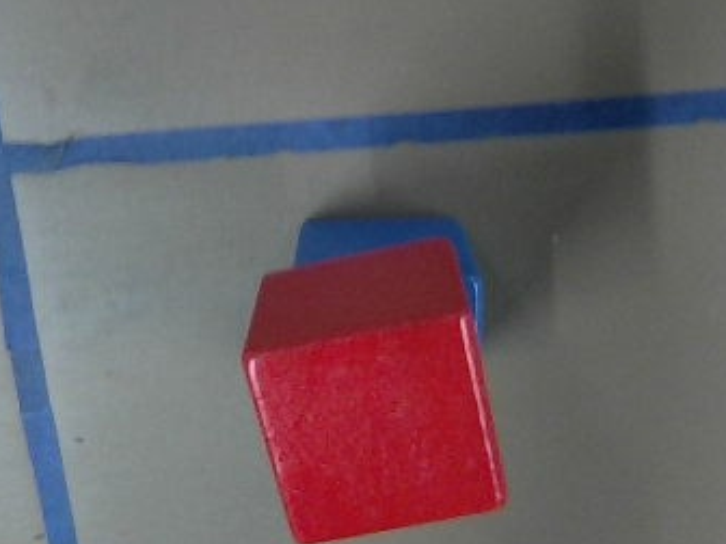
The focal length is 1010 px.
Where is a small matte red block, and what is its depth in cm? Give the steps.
Pixel: (361, 352)
Edges: (261, 416), (483, 370)
Span in pixels = √((483 - 261)² + (416 - 370)²) = 227 px
Physical span ≈ 4.8 cm
Depth = focal length · physical span / span in pixels = 1010 · 4.8 / 227 = 21.4 cm
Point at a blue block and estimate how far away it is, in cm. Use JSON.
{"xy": [327, 238], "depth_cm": 28.9}
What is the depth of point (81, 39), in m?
0.286
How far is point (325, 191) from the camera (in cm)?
29.9
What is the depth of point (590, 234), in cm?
30.3
